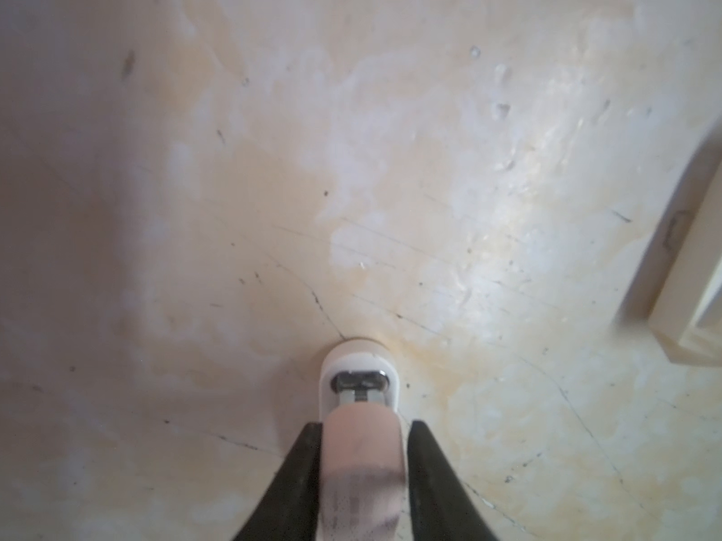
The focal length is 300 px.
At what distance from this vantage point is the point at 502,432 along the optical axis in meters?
0.126

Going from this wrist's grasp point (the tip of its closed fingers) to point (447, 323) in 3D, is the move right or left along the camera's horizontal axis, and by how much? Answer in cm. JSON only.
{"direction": "right", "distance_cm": 3.0}

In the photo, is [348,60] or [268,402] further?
[268,402]

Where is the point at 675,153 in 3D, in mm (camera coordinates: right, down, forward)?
(94, -33, 89)

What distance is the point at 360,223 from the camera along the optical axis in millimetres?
92

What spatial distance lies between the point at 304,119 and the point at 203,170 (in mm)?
31

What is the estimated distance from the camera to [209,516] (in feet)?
0.444

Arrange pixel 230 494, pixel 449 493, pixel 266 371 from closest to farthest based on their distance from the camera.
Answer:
pixel 449 493 → pixel 266 371 → pixel 230 494

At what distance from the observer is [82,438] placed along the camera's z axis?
0.116 metres

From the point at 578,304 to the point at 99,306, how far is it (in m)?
0.159

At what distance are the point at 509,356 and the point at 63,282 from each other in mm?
149

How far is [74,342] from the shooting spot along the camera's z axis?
4.00 inches

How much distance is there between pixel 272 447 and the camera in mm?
123

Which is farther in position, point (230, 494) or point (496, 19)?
point (230, 494)

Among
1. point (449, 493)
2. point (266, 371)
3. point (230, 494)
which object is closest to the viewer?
point (449, 493)

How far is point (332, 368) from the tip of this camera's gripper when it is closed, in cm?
2.3

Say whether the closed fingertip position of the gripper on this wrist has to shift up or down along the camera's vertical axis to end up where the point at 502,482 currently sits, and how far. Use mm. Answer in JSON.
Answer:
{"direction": "down", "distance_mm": 40}

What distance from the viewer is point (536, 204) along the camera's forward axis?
9.3 centimetres

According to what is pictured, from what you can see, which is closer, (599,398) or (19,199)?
(19,199)

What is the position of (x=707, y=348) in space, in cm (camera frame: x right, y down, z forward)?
(11.7, 2.4, 10.1)

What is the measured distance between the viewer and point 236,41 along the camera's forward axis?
0.074 meters

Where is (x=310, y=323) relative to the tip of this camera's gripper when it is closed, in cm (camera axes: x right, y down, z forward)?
(-1.8, -3.3, 0.9)

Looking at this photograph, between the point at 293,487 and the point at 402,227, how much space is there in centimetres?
6.8

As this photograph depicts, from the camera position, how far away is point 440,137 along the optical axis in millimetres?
84

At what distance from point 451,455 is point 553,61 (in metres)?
0.135

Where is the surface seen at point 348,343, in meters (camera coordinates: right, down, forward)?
(-0.004, 0.023, 0.104)

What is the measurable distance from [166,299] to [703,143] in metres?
0.169
